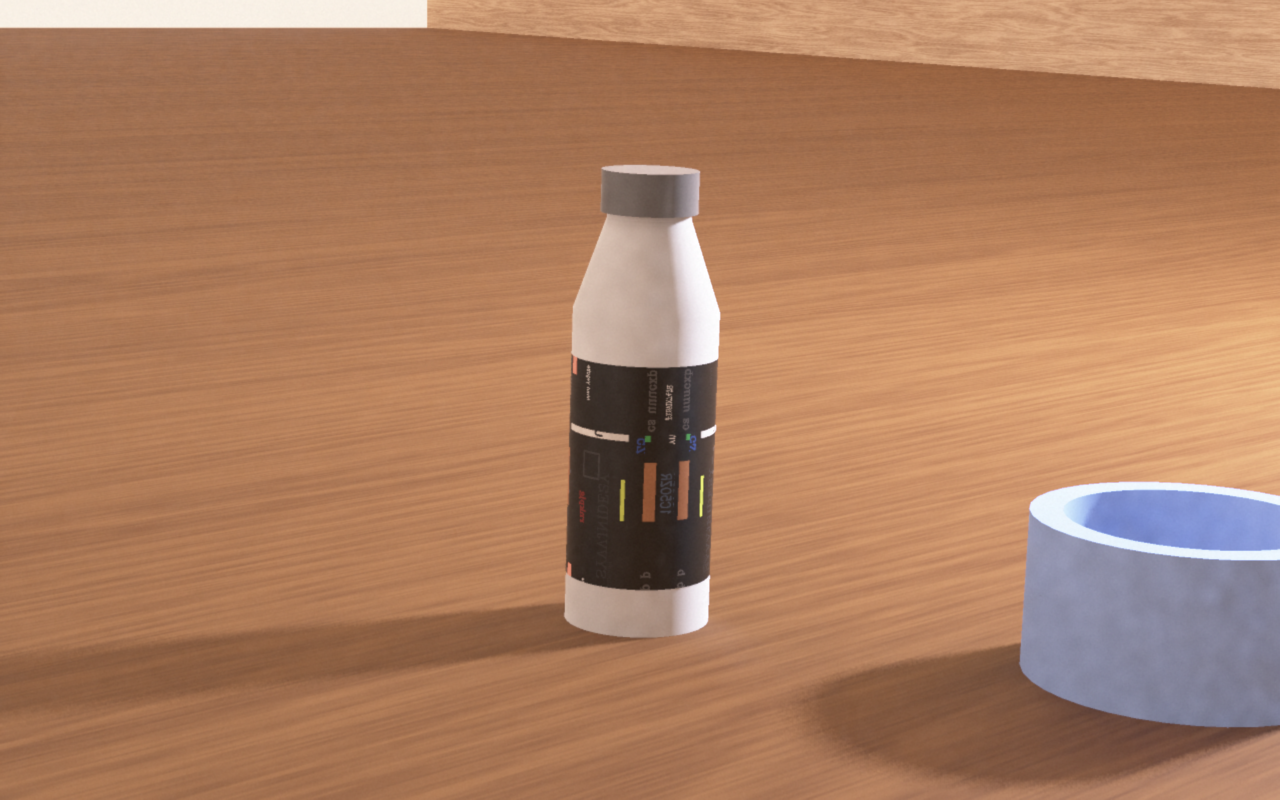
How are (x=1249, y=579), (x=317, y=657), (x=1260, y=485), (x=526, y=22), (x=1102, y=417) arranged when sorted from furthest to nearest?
1. (x=526, y=22)
2. (x=1102, y=417)
3. (x=1260, y=485)
4. (x=317, y=657)
5. (x=1249, y=579)

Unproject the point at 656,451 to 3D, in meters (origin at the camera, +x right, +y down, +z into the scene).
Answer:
(0.005, 0.016, 0.713)

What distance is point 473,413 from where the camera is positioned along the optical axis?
3.482 ft

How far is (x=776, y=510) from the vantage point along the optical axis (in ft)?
2.936

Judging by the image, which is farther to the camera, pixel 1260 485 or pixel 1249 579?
pixel 1260 485

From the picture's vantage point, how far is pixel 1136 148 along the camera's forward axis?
272.3 centimetres

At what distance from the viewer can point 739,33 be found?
16.755ft

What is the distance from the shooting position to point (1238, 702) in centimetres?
65.5

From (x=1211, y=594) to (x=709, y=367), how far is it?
16.6 centimetres

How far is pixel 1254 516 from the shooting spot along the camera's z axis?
0.723m

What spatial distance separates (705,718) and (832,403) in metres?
0.476

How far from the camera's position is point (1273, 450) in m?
1.037

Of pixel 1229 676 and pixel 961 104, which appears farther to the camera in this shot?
pixel 961 104

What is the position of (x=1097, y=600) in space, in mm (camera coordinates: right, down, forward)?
(129, 56, 664)

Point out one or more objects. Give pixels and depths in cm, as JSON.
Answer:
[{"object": "bottle", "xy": [642, 414], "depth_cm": 71.1}]

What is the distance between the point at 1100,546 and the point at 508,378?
0.528 m

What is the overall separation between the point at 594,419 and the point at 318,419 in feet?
1.132

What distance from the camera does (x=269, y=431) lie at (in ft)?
3.308
